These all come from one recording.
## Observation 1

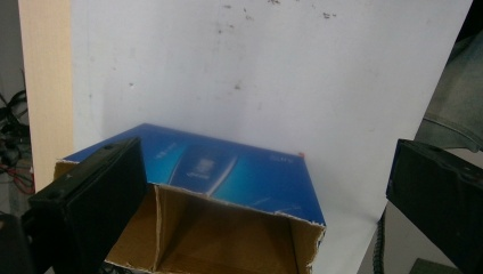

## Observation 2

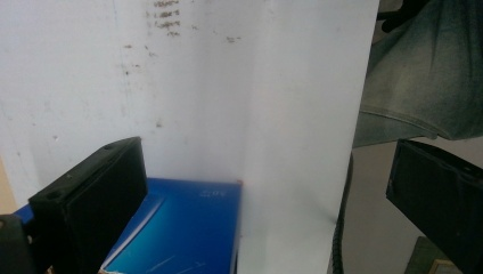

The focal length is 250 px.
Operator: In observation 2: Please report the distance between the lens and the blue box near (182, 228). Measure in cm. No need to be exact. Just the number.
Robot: 26
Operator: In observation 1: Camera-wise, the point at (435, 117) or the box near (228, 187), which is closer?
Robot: box near (228, 187)
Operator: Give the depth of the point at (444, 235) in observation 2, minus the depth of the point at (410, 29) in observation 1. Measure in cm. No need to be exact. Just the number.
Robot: -23
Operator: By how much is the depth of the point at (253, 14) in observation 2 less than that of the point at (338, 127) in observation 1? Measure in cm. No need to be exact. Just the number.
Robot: 7
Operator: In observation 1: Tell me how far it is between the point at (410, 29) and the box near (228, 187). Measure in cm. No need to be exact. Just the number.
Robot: 29
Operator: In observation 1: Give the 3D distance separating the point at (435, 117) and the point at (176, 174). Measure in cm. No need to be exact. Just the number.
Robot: 44
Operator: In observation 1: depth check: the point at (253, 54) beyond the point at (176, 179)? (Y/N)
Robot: Y
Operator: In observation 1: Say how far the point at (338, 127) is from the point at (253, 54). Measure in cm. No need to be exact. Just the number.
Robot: 15
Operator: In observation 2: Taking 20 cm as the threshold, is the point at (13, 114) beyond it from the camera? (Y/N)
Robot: Y
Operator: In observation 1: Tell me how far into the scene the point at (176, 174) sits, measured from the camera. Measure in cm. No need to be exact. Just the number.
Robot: 24
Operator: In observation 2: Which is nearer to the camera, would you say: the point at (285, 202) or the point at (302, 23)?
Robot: point at (302, 23)
